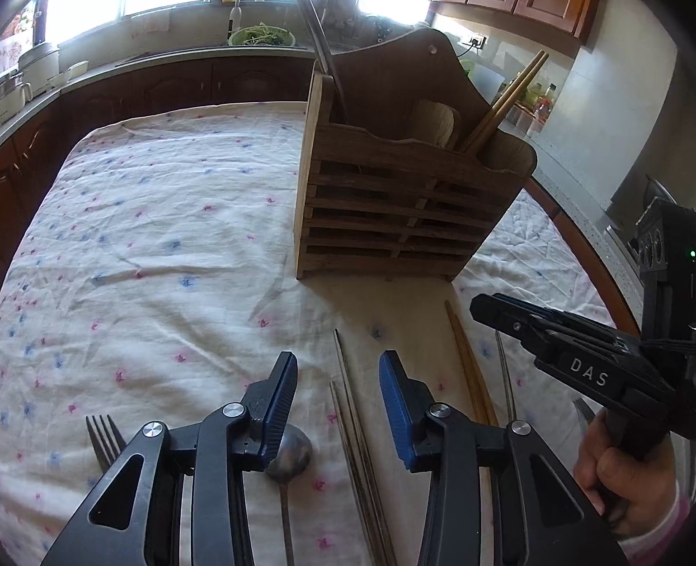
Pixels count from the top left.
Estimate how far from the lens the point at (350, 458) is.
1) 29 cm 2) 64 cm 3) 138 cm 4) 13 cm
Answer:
4
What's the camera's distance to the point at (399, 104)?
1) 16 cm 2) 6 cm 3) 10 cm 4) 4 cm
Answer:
1
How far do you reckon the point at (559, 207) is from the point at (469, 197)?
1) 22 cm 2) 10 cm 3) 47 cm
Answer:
3
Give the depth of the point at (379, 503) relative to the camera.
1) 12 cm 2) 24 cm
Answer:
1
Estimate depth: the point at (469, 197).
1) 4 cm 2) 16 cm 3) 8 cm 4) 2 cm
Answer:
2
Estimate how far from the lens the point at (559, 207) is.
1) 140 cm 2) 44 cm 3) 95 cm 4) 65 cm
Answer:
2
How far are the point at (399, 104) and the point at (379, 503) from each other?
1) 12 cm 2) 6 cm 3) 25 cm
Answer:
3
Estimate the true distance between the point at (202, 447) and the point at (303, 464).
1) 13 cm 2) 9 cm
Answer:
2
